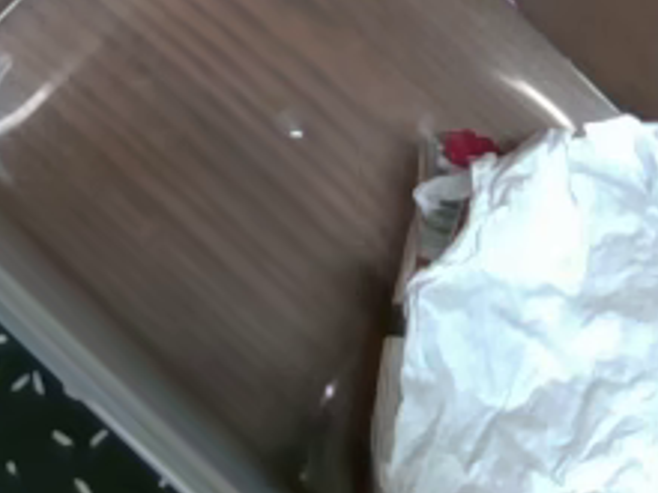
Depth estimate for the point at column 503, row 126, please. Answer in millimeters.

317 millimeters.

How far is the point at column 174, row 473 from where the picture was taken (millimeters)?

200 millimeters.

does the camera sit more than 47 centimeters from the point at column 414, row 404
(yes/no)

No.

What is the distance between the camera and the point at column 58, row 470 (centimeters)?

28.5 centimeters.

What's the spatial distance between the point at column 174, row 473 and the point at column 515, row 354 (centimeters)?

10.1 centimeters.

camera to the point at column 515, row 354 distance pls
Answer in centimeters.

25.7 centimeters.

